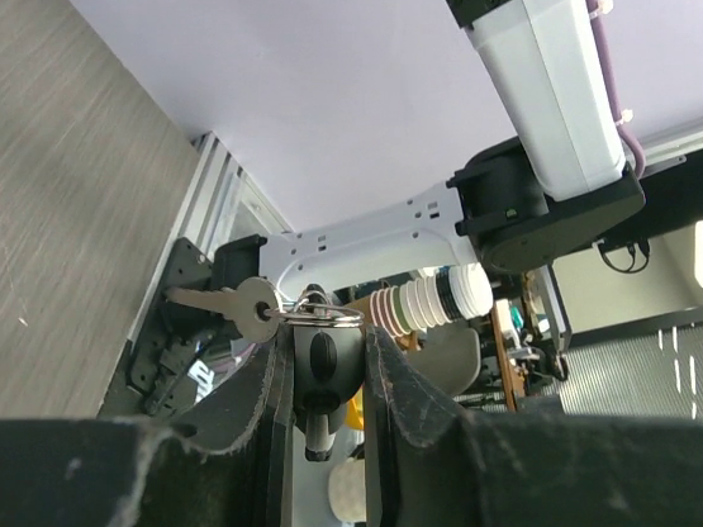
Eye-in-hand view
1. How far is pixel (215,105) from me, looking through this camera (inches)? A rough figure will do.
That's 28 inches.
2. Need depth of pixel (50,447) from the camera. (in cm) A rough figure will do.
3 centimetres or so.
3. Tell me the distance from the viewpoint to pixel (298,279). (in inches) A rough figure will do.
Close to 18 inches.
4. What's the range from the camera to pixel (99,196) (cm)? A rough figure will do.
About 51 centimetres.
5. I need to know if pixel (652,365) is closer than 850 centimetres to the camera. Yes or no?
yes
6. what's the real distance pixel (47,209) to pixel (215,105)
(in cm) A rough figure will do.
roughly 33 centimetres
